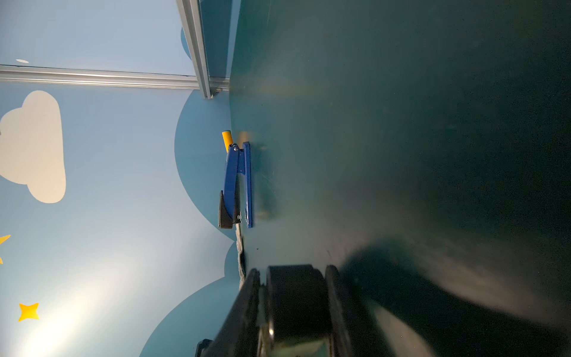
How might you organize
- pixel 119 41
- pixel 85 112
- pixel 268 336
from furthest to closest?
pixel 85 112 → pixel 119 41 → pixel 268 336

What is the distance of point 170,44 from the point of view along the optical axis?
57.7 cm

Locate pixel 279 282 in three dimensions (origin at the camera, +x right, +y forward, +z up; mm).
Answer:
(-3, 83, -46)

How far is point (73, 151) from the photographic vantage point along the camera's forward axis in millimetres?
625

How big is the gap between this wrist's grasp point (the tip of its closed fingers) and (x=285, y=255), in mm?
89

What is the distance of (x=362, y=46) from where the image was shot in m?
0.069

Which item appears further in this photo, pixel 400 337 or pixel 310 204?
pixel 310 204

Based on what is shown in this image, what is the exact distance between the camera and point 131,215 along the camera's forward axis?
675 mm

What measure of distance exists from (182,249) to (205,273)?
12.5cm

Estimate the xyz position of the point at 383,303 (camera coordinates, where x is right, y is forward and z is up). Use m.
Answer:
(0.033, 0.069, -0.045)

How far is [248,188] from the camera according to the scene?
353 mm

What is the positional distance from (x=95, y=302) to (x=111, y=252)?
15.7cm

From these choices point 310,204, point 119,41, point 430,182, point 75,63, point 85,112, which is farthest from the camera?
point 85,112

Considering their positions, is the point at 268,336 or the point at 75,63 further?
the point at 75,63

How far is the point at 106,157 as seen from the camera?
25.57 inches

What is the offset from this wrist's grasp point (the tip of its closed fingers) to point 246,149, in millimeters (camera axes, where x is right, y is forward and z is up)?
(-66, 242, 74)

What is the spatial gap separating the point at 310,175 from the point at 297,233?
0.162ft

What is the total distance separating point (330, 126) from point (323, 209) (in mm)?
41

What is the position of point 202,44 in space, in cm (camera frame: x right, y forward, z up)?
(-17.2, 40.8, 22.7)

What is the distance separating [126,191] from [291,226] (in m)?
0.747

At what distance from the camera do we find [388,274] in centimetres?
6.6

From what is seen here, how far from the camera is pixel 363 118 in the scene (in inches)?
2.81

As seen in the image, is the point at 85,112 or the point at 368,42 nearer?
the point at 368,42

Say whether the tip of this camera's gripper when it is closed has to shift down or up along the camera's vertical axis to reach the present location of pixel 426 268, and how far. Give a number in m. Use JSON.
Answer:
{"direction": "up", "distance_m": 0.024}

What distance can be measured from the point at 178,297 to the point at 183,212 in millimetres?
294

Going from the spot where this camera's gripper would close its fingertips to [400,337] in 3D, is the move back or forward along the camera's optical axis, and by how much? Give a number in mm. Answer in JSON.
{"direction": "back", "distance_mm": 31}

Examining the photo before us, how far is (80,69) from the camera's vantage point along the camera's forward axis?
0.609 meters
